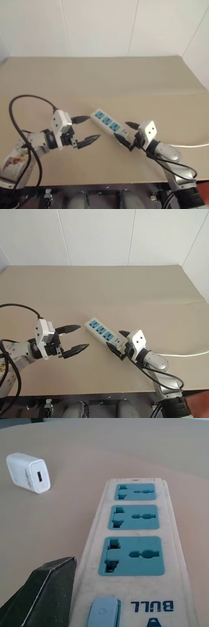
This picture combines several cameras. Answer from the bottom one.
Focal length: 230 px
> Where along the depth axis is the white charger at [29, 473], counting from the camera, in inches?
11 inches
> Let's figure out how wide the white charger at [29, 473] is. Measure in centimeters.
5 centimeters
